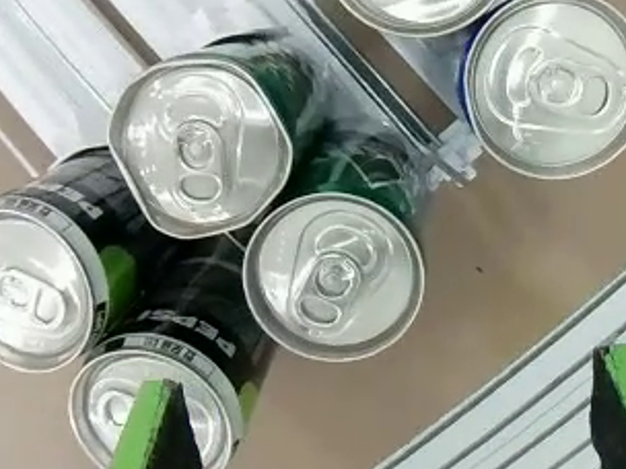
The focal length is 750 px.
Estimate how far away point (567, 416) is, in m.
0.538
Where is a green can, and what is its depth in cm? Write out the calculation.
Position in the image: (211, 132)
Edge pixels: (191, 53), (258, 219)
Size in the image = sqrt((258 - 191)^2 + (219 - 53)^2) = 179 px
True size ≈ 4.9 cm
Distance = focal length * true size / size in the image = 750 * 4.9 / 179 = 20.5 cm
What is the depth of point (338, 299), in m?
0.206
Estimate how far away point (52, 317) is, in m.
0.203
